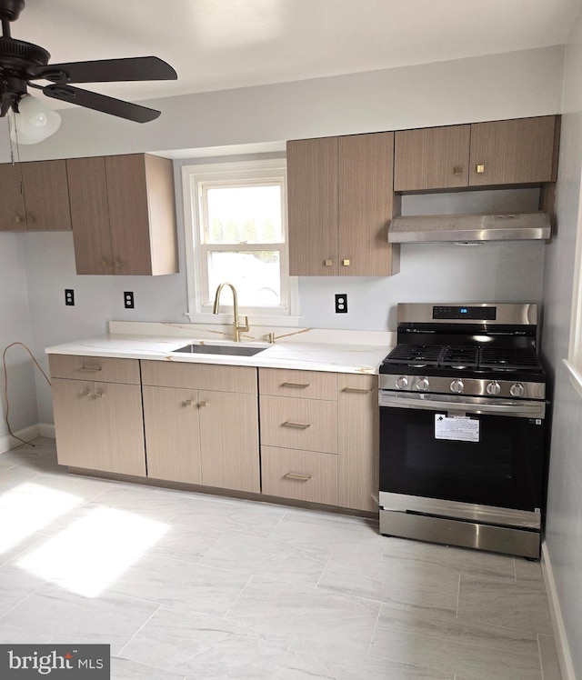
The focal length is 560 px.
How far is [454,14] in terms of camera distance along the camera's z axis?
226 centimetres

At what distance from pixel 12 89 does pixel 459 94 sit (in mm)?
2015

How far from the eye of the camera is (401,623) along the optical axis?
7.35 feet

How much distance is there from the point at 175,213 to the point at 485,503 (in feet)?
8.47

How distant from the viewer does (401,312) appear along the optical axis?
3.29 meters

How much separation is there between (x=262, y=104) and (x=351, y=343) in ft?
4.84

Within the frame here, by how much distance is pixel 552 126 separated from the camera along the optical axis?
2643 millimetres

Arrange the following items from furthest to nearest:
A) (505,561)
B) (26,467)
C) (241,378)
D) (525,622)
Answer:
(26,467)
(241,378)
(505,561)
(525,622)

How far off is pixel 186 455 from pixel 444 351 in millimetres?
1600

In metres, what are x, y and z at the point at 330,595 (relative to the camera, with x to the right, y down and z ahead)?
(0.17, 1.10, 2.41)

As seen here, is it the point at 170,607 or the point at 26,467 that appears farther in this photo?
the point at 26,467

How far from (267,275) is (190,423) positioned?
3.54ft

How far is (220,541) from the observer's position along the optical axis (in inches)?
113

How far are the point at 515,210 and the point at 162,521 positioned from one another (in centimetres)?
254

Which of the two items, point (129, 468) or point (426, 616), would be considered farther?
point (129, 468)

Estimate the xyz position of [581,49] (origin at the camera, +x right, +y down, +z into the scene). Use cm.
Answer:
(112, -112, 217)

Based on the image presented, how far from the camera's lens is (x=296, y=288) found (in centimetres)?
356

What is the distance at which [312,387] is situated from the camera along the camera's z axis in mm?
2984

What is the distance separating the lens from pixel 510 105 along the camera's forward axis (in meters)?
2.70

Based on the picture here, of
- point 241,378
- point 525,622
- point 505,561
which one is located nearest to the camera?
point 525,622

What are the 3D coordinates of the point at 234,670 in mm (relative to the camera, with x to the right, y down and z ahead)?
(-203, 1179, 2010)

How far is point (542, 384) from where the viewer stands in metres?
2.49

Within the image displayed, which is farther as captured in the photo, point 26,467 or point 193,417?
point 26,467
